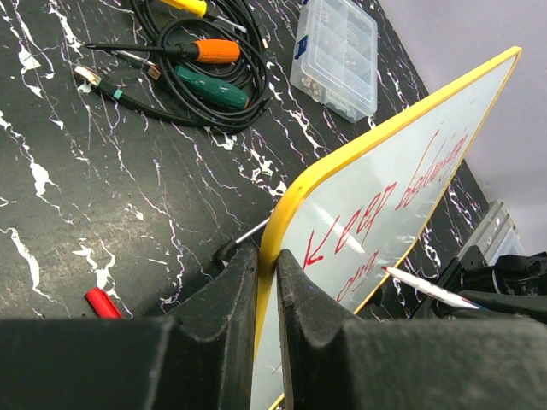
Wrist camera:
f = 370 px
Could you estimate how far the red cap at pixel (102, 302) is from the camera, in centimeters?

Approx. 28.9 cm

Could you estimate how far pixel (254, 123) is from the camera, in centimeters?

Approx. 45.2 cm

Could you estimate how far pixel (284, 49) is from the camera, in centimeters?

Approx. 52.9 cm

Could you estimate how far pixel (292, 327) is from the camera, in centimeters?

Approx. 7.4 cm

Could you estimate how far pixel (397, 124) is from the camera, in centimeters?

Approx. 16.9 cm

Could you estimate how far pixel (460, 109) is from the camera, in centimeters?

Approx. 26.2 cm

